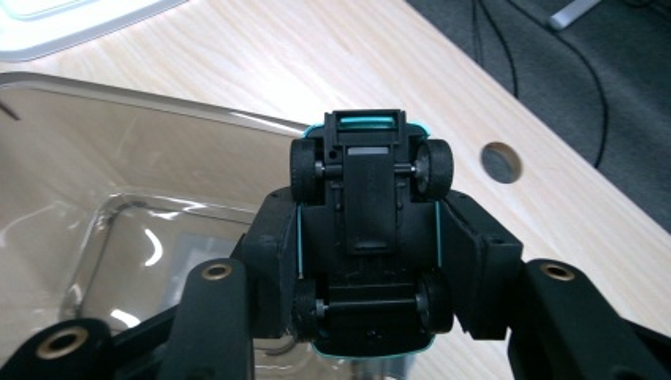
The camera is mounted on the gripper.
point (138, 57)–point (459, 114) distance (centimeters)	34.3
point (40, 258) to point (632, 312) straight line (centimeters)	53.4
point (138, 57) depth (centimeters)	34.2
camera-to-point (632, 312) distance (centimeters)	33.7
